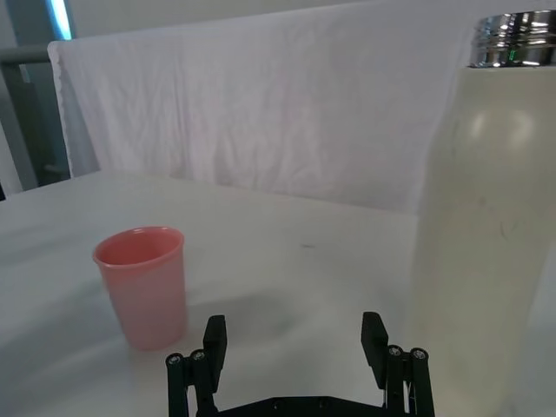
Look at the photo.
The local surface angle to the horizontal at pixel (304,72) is 89°.
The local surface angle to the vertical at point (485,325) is 0°.
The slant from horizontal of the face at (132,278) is 81°.
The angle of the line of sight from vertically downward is 69°.
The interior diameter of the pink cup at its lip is 61 millimetres.
